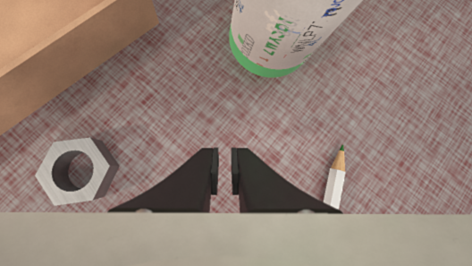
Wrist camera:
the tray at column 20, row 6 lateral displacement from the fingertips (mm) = left by 129
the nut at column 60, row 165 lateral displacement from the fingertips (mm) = left by 89
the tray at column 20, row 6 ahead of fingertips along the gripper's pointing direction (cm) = 6
